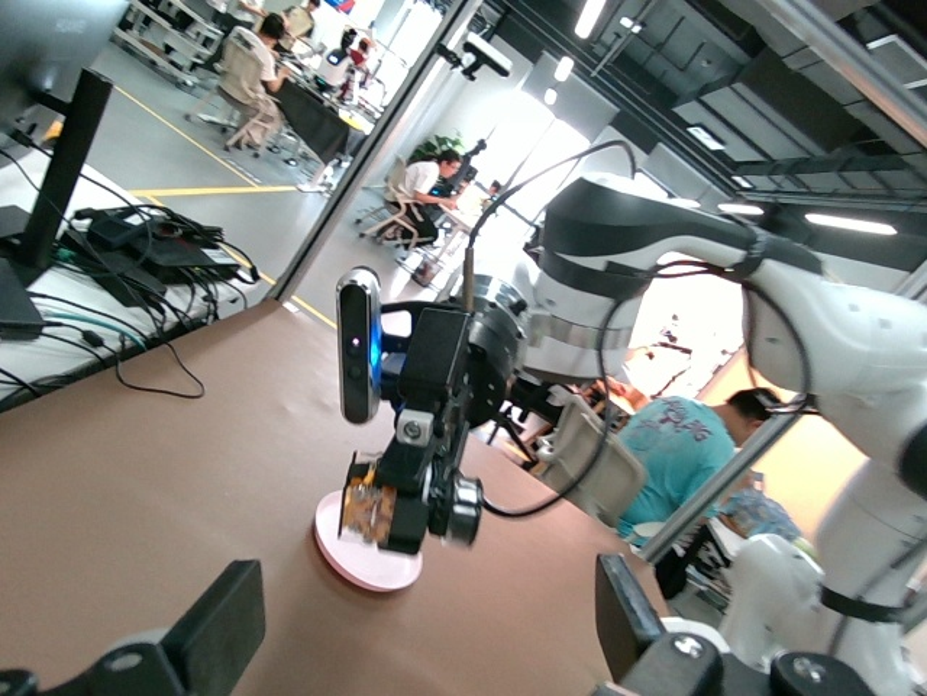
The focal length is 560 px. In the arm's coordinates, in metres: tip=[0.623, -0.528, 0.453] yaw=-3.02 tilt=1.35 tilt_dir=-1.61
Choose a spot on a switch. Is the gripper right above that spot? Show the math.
Switch: pixel (378, 509)
Going straight down, the gripper lands: below the image
Offset right in the image ~ 0.039 m
Offset up in the image ~ 0.234 m
Image right, in the arm's axes = (cos(yaw), sin(yaw)) = (cos(-3.02), sin(-3.02)) = (-0.993, -0.121)
Image up, in the arm's axes = (-sin(yaw), cos(yaw)) = (0.121, -0.993)
Move = offset right * image right + offset up * image up = 0.039 * (-0.993, -0.121) + 0.234 * (0.121, -0.993) = (-0.010, -0.237) m
New position = tip + move = (0.623, -0.528) + (-0.010, -0.237) = (0.613, -0.765) m
Length of the move = sqrt((-0.010)**2 + (-0.237)**2) = 0.237 m
Lined up (within 0.02 m)? 0.237 >= 0.02, so no
